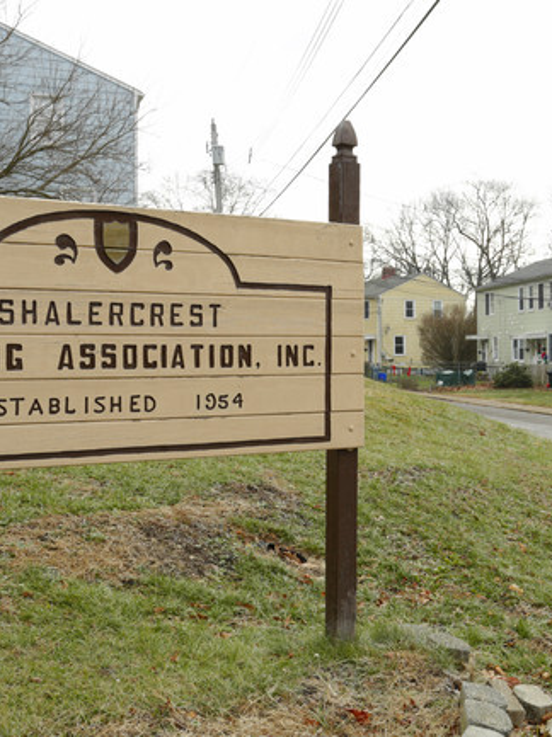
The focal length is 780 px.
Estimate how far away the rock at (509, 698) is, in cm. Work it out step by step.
Opposite edges: (495, 677), (523, 725)
Physical span ≈ 24.7 cm
Apparent span = √((523 − 495)² + (725 − 677)²) = 56 px
Depth = focal length × physical span ÷ apparent span = 780 × 24.7 ÷ 56 = 344.0 cm
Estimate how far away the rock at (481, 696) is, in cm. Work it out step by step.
Opposite edges: (460, 687), (506, 699)
Physical span ≈ 20.6 cm
Apparent span = √((506 − 460)² + (699 − 687)²) = 48 px
Depth = focal length × physical span ÷ apparent span = 780 × 20.6 ÷ 48 = 334.8 cm
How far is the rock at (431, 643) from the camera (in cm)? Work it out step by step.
Opposite edges: (400, 625), (471, 656)
Physical span ≈ 39.4 cm
Apparent span = √((471 − 400)² + (656 − 625)²) = 77 px
Depth = focal length × physical span ÷ apparent span = 780 × 39.4 ÷ 77 = 399.1 cm
